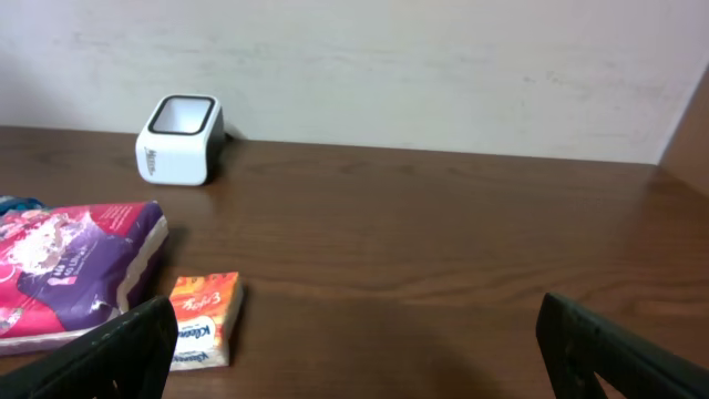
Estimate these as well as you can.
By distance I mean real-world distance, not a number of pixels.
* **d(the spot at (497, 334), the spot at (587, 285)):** 13 centimetres
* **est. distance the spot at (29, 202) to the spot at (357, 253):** 34 centimetres
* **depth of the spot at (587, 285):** 35 centimetres
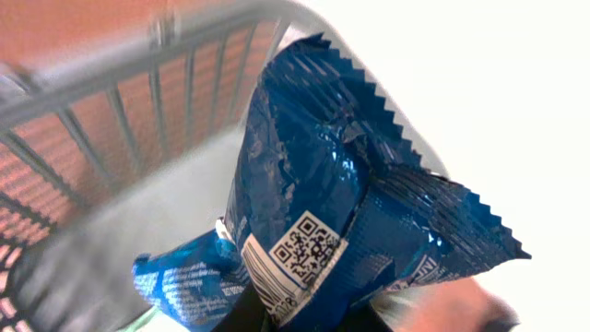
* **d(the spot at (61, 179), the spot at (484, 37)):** 52 centimetres
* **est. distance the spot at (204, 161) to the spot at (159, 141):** 11 centimetres
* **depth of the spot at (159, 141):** 35 centimetres
